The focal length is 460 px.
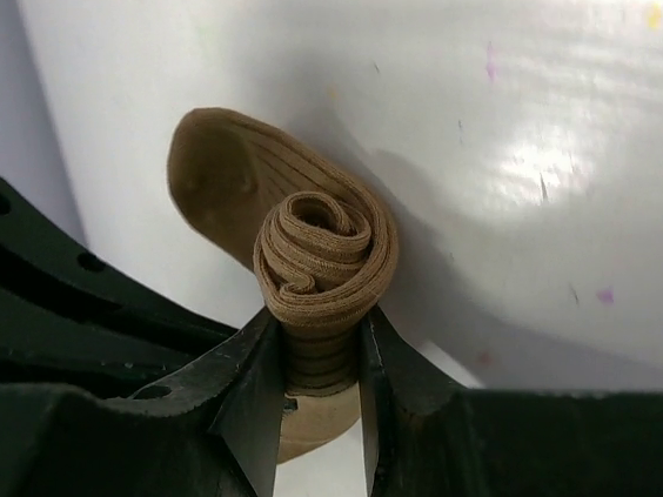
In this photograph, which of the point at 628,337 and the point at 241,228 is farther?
the point at 241,228

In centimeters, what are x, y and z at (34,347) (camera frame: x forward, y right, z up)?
(13.3, -8.5, -2.8)

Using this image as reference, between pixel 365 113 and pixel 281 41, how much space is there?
46 mm

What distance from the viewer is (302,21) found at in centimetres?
14.5

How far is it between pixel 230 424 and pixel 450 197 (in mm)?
79

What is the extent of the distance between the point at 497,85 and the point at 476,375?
8.0 cm

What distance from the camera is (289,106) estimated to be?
16.5 centimetres

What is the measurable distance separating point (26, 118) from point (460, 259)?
2.077 feet

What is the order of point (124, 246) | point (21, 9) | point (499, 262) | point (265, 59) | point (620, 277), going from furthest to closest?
point (21, 9) → point (124, 246) → point (265, 59) → point (499, 262) → point (620, 277)

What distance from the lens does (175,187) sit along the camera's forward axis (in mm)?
172

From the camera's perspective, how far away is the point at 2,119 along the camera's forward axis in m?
0.56

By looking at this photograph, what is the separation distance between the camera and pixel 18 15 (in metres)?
0.54

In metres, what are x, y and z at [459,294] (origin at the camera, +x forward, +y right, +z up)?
(0.129, 0.036, -0.013)

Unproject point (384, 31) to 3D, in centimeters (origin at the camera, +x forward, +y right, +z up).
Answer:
(12.1, 1.4, 5.7)

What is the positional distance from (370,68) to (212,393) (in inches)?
3.80

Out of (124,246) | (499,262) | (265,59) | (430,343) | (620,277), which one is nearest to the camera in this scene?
(620,277)

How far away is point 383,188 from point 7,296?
11.6 centimetres

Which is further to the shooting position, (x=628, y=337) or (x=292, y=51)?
(x=292, y=51)

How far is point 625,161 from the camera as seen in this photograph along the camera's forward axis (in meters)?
0.09

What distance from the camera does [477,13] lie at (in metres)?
0.10

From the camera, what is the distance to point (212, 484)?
0.216ft

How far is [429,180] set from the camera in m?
0.12

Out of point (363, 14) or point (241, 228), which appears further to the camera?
point (241, 228)
